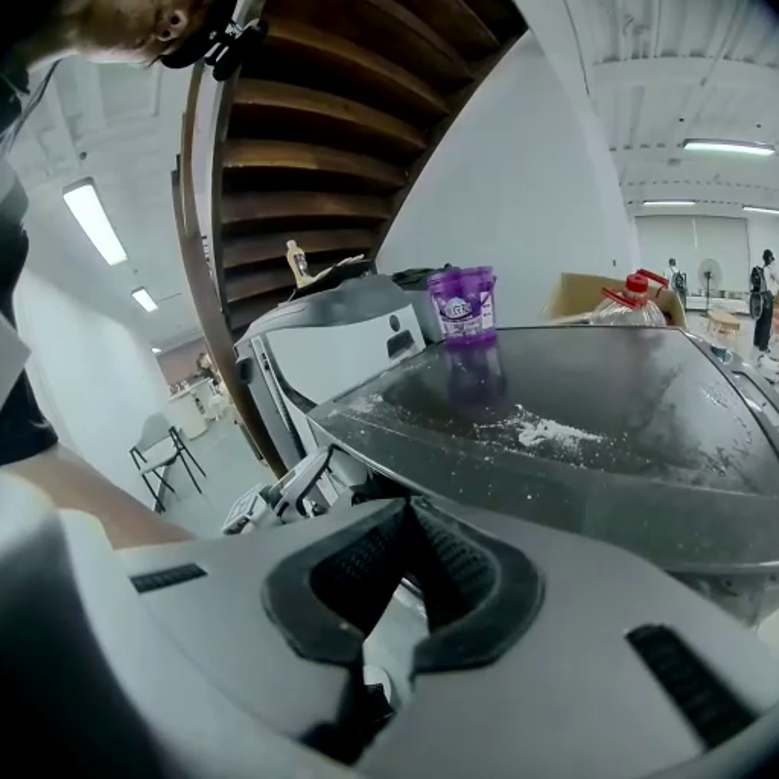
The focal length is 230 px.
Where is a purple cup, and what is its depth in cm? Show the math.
Pixel: (463, 306)
Edge pixels: (432, 305), (493, 305)
Apparent size = 493 − 432 = 61 px
Physical size ≈ 14.4 cm
Depth = focal length × physical size ÷ apparent size = 230 × 14.4 ÷ 61 = 54.3 cm
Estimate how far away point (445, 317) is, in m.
0.541
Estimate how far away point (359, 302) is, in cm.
61.3
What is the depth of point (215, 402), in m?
3.389
